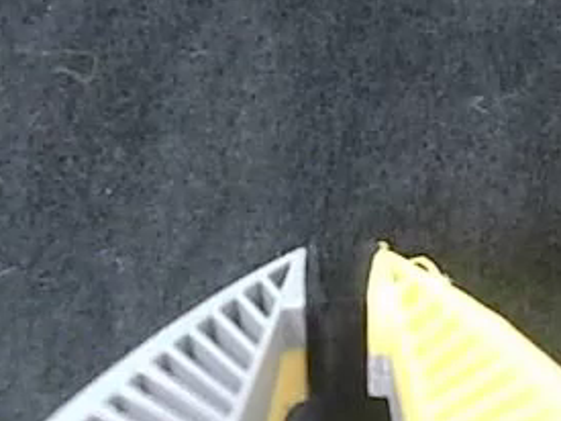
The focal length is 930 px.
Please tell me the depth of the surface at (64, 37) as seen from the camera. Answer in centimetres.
14.8 cm
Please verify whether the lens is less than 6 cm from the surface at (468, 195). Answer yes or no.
no
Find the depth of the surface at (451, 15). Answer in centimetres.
13.9 cm
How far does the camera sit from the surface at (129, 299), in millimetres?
145 mm
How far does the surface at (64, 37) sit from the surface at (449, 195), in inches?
2.6 in
